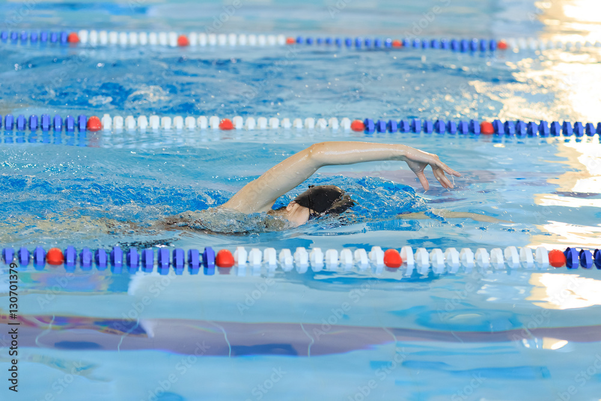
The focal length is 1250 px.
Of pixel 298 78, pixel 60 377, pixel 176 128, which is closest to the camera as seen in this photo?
pixel 60 377

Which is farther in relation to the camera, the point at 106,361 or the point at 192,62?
the point at 192,62

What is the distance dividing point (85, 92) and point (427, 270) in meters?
5.53

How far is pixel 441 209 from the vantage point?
22.8 ft

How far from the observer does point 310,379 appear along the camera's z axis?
453cm

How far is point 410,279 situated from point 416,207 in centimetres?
133

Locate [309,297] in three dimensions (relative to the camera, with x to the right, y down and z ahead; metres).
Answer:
(0.04, 0.42, 5.35)

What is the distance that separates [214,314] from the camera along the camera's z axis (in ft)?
16.7

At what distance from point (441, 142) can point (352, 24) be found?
725 centimetres

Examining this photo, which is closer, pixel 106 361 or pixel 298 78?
pixel 106 361

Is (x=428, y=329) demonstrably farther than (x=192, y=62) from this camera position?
No

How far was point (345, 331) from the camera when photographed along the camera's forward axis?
4.95m

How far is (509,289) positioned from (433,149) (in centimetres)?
347

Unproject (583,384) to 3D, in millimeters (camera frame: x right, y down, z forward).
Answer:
(1032, 670, 4559)

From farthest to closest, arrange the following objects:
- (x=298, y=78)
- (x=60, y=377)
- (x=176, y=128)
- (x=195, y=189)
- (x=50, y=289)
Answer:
1. (x=298, y=78)
2. (x=176, y=128)
3. (x=195, y=189)
4. (x=50, y=289)
5. (x=60, y=377)

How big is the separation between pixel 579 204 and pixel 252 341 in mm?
3018

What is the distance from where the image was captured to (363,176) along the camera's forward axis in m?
8.08

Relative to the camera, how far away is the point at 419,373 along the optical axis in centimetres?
462

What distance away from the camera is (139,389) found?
173 inches

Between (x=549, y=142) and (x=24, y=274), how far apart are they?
512 cm

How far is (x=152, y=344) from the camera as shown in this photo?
15.6 feet

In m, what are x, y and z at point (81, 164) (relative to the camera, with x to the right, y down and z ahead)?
(-1.38, -0.23, 7.87)

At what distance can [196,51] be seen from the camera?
13531 millimetres
